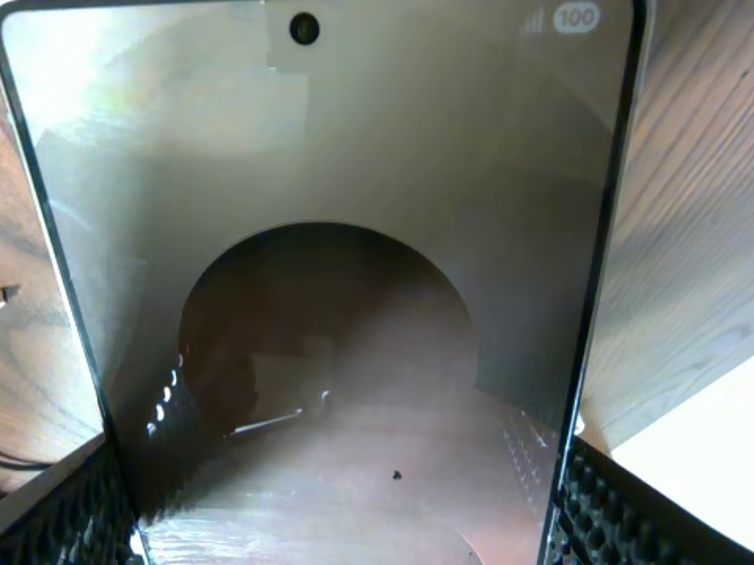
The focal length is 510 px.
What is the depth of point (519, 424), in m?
0.081
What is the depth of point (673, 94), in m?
0.187
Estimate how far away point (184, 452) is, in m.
0.085
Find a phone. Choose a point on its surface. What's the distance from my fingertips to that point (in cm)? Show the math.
Where the fingertips would meet: at (345, 463), depth ≈ 9.5 cm
Phone: at (324, 165), depth ≈ 6.7 cm
Ahead = object depth − fingertip depth = 6.7 − 9.5 = -2.8 cm
Right of the fingertips ≈ -0.3 cm
Down from the fingertips ≈ -4.9 cm
Distance = √(ahead² + right² + down²) = √((-2.8)² + (-0.3)² + (-4.9)²) = 5.7 cm
